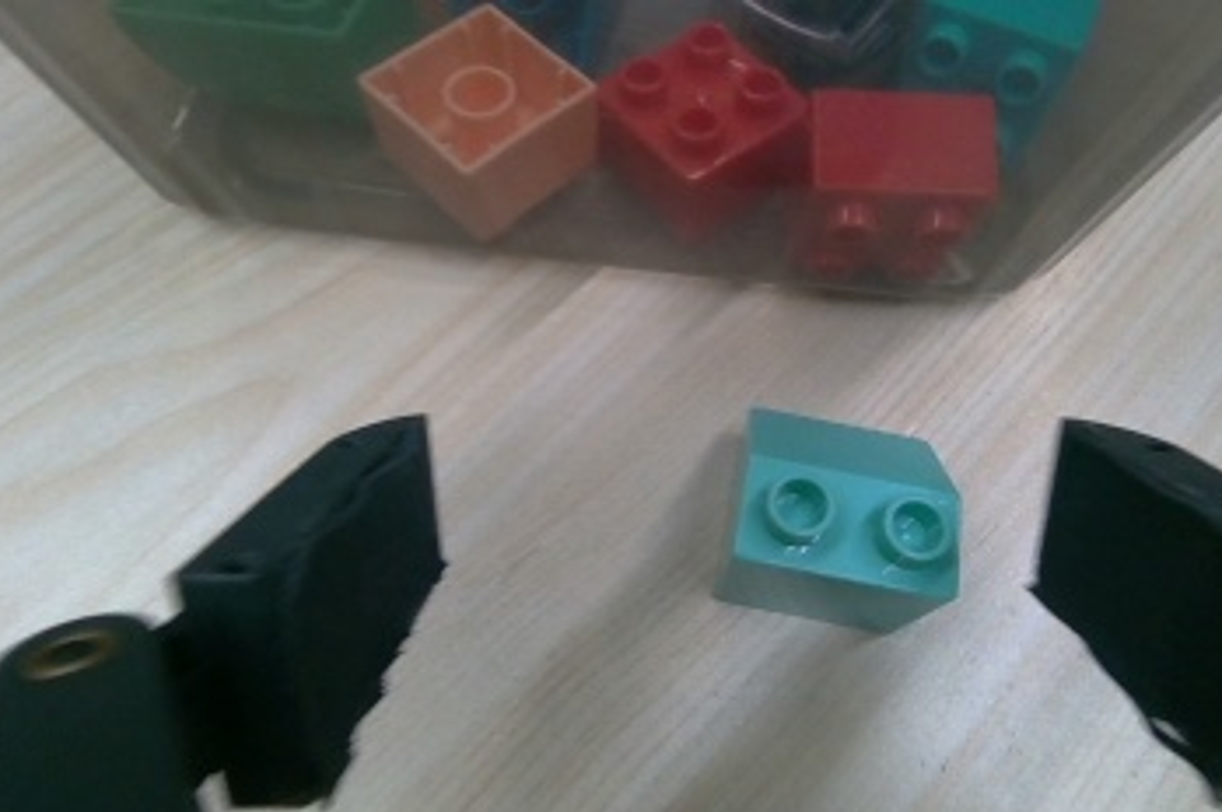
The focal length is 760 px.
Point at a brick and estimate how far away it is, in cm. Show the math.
Pixel: (842, 519)
Edges: (735, 503), (958, 547)
Size in pixels = √((958 − 735)² + (547 − 503)²) = 227 px
Actual size ≈ 3.2 cm
Distance from the camera = focal length × actual size ÷ size in pixels = 760 × 3.2 ÷ 227 = 10.7 cm
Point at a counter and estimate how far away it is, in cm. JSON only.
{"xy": [194, 369], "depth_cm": 14.7}
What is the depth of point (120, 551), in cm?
13.2
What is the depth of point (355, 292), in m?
0.155
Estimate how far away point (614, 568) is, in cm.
13.4
